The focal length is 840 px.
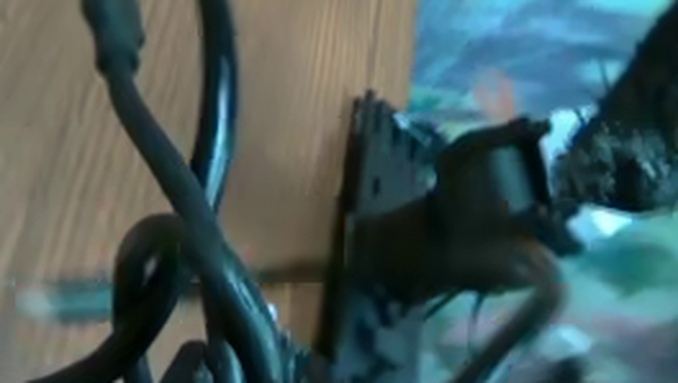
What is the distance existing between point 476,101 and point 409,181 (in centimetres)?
62.5

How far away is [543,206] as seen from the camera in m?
0.46

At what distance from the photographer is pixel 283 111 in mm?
605

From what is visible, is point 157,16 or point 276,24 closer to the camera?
point 157,16

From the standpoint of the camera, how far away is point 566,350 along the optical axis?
175.5 cm

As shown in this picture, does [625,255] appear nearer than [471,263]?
No

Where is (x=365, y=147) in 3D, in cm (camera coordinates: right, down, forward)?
(1.9, -3.3, 62.1)

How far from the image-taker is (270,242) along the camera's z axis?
54.6 cm

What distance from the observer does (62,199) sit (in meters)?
0.45

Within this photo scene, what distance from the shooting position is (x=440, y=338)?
1.790 ft

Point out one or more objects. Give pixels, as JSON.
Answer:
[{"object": "loose black plug", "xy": [114, 11]}]

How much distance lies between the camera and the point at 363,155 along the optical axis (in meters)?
0.61

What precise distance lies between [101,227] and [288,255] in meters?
0.14

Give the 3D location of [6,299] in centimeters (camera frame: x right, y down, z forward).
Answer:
(-16.3, 5.3, 40.4)

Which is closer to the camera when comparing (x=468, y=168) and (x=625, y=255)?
(x=468, y=168)

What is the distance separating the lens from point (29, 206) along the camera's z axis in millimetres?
430

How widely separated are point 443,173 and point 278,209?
123mm

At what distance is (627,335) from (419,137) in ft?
3.83
